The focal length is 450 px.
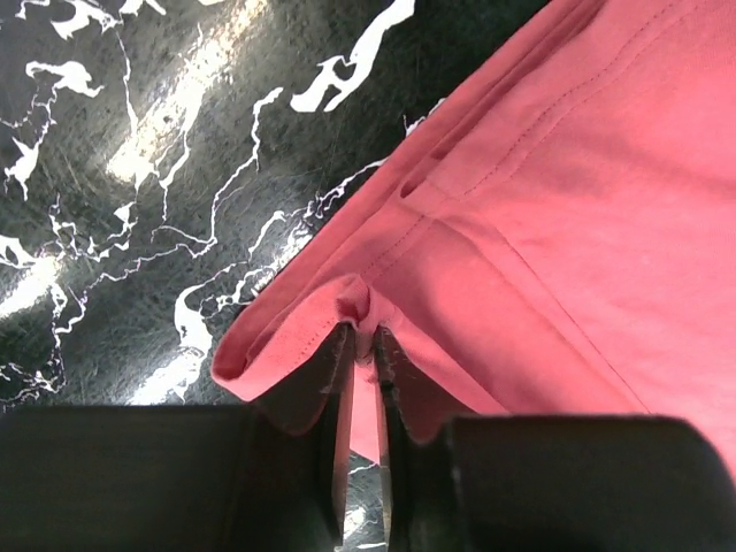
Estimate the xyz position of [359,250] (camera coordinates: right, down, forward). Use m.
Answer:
(-0.004, -0.012, 0.175)

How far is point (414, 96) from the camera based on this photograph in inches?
5.99

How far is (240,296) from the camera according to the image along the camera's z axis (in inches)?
7.39

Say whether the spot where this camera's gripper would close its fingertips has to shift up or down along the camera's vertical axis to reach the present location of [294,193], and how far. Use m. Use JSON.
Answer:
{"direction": "up", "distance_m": 0.052}

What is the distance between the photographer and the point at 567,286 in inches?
7.19

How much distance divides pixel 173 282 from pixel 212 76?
0.083m

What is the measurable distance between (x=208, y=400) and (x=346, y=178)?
12.7 centimetres

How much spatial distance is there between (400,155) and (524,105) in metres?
0.044

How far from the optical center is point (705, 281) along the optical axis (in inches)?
7.12

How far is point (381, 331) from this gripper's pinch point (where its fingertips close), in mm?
6

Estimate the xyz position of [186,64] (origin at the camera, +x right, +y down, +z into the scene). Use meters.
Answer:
(-0.061, -0.071, 0.147)

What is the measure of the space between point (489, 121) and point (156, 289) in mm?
145

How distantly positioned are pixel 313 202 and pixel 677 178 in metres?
0.133

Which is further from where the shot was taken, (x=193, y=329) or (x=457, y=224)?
(x=193, y=329)

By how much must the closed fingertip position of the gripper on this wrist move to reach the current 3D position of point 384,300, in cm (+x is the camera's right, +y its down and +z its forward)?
(0.8, -1.1, 2.6)

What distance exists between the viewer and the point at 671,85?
0.485 ft

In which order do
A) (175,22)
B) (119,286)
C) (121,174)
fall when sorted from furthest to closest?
1. (119,286)
2. (121,174)
3. (175,22)

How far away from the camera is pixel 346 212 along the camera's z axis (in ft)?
0.554

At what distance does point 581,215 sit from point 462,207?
0.045 meters

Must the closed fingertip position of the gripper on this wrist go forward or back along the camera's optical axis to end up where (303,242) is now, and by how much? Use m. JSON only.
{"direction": "forward", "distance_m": 0.028}

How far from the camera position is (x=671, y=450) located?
0.032m

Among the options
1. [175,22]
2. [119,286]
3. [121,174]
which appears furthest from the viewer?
[119,286]

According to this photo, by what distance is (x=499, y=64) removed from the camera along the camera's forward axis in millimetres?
145

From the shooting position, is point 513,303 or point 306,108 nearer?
point 306,108

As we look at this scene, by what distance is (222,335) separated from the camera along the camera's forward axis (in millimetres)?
197

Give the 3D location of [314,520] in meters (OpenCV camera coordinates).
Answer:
(-0.010, 0.043, 0.079)
